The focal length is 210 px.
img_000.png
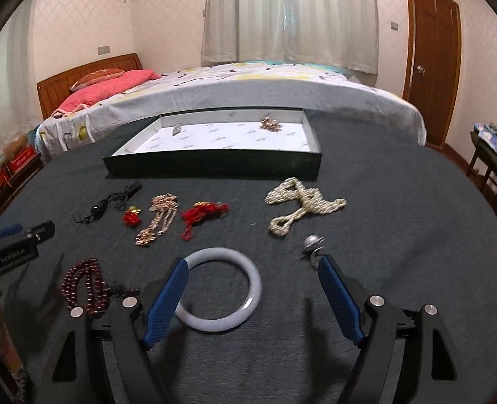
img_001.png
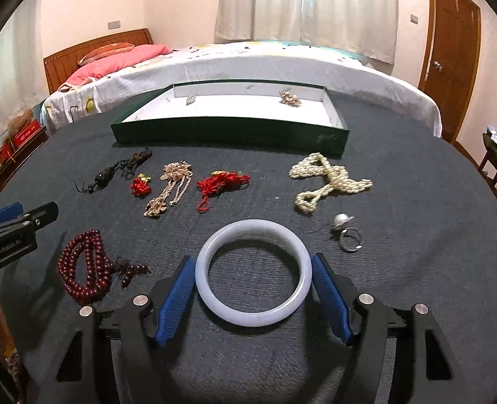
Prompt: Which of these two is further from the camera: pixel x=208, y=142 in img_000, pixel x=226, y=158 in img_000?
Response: Pixel x=208, y=142 in img_000

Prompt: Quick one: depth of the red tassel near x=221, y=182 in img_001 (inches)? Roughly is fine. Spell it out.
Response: Seven inches

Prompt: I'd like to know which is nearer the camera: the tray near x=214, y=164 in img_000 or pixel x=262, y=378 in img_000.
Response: Pixel x=262, y=378 in img_000

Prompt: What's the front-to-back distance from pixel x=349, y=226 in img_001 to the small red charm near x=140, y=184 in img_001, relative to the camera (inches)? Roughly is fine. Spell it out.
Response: One inch

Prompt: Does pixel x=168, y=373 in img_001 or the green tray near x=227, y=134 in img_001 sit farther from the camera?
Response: The green tray near x=227, y=134 in img_001

